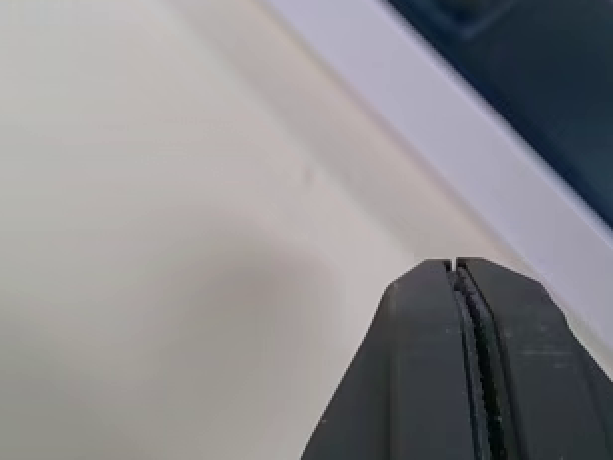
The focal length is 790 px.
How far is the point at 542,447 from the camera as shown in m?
0.061

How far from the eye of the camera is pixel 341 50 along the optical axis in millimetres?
151

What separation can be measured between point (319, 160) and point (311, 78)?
0.067 feet

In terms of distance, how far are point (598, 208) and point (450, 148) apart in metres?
0.030

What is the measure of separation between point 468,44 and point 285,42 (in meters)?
0.038

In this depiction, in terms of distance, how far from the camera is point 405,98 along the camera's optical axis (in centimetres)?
14.7

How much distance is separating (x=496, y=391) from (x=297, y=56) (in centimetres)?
10.3

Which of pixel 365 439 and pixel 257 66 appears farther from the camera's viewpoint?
pixel 257 66

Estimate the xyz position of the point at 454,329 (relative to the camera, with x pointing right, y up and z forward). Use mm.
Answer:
(14, -9, 74)

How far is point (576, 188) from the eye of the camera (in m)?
0.144

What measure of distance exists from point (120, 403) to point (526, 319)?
0.055 metres

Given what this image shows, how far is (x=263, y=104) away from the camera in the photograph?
14.6 centimetres

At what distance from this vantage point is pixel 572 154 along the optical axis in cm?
14.5

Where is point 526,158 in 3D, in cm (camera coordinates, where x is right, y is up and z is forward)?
(3.9, 1.3, 13.7)

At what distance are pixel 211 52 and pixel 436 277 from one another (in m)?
0.077

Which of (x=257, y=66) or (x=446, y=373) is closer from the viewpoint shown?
(x=446, y=373)

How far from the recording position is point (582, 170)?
5.80 inches

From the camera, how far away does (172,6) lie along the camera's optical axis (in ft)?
0.487

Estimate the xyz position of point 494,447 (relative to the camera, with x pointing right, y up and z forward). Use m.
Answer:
(0.015, -0.018, 0.063)

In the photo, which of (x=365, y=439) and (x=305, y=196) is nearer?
(x=365, y=439)

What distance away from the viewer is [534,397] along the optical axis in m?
0.065
